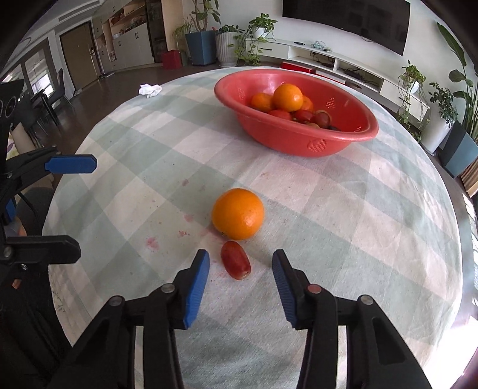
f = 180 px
Q: If the items were listed from top to bottom as they appear in the image, would the crumpled white tissue come after the small red oblong fruit @ (235, 264)?
A: no
Q: If the image's left-right axis were kept as is, which side of the small red oblong fruit @ (235, 264) would the crumpled white tissue be on: left or right?
A: left
Q: Once the photo is flipped top to bottom, which side of the frame holds the crumpled white tissue, left or right?
A: left
Q: Starting from the centre of the picture, which direction leads away from the red basket @ (314, 147), right or left?
A: left
